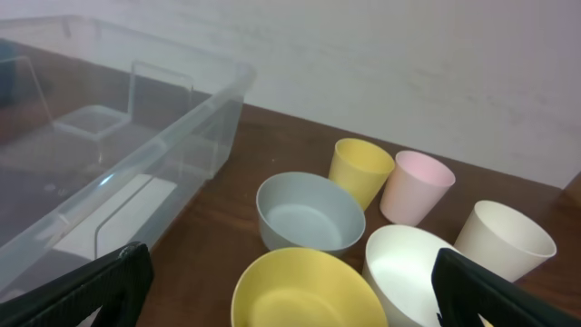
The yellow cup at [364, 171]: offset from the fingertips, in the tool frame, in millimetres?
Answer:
In the end effector's own frame, reaching the yellow cup at [364, 171] takes a move of 85 mm right, 77 mm down and 229 mm forward.
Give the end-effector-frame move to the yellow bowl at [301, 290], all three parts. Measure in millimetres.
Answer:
You'd move 12 mm right, 149 mm down and 127 mm forward.
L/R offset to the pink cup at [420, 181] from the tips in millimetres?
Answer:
Roughly 154 mm right.
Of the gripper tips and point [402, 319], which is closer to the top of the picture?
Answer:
The gripper tips are nearer the top of the picture than point [402, 319].
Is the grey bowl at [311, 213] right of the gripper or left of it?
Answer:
right
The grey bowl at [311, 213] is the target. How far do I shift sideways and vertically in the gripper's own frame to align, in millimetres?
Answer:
In the end effector's frame, pointing the fingers straight at the grey bowl at [311, 213] calls for a shift of 28 mm right and 141 mm down.
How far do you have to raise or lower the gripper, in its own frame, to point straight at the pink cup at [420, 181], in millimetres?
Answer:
The up/down offset of the pink cup at [420, 181] from the tool axis, in the end effector's frame, is 92 mm down.
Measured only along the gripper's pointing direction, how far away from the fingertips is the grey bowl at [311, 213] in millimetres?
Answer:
238 mm along the approach axis.
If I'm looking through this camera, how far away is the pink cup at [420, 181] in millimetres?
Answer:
Around 343 mm.
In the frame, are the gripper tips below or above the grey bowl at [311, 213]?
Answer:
In the frame, the gripper tips are below the grey bowl at [311, 213].
